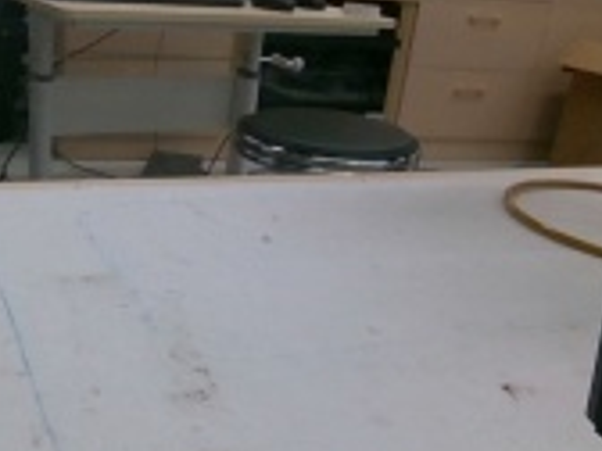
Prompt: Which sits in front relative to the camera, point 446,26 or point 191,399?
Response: point 191,399

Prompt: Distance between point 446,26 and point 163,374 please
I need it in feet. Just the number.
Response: 9.6

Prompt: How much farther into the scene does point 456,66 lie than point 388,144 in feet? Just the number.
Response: 5.9

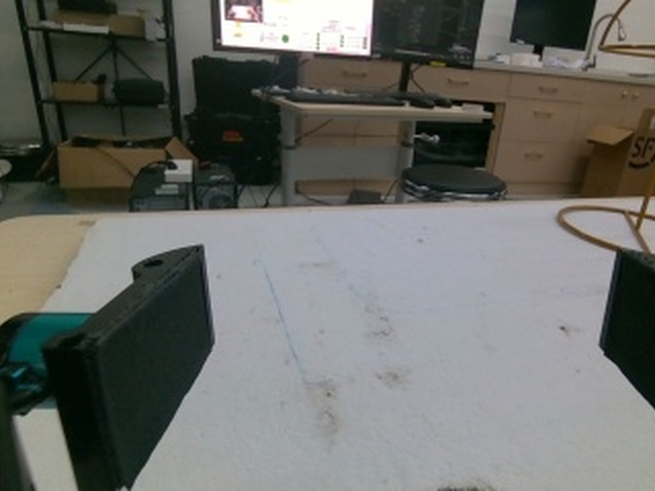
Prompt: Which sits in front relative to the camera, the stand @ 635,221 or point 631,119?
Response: stand @ 635,221

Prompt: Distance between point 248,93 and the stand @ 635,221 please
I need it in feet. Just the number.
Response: 8.7

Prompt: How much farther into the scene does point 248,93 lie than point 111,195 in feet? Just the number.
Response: 1.4

